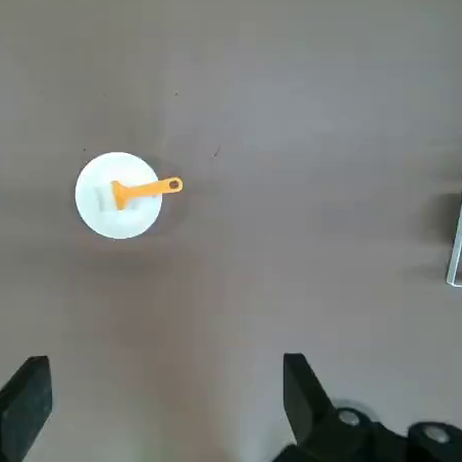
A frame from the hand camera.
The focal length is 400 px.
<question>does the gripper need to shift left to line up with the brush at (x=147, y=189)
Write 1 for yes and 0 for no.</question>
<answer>1</answer>
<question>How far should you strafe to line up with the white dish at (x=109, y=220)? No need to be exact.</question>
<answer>0.11 metres to the left.</answer>
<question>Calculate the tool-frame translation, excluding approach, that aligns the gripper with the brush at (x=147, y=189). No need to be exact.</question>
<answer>0.05 metres to the left / 0.05 metres up.</answer>
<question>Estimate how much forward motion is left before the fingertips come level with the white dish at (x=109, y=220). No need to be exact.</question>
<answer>Approximately 0.42 metres.</answer>
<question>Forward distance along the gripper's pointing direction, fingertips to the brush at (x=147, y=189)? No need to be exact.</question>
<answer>Approximately 0.40 metres.</answer>
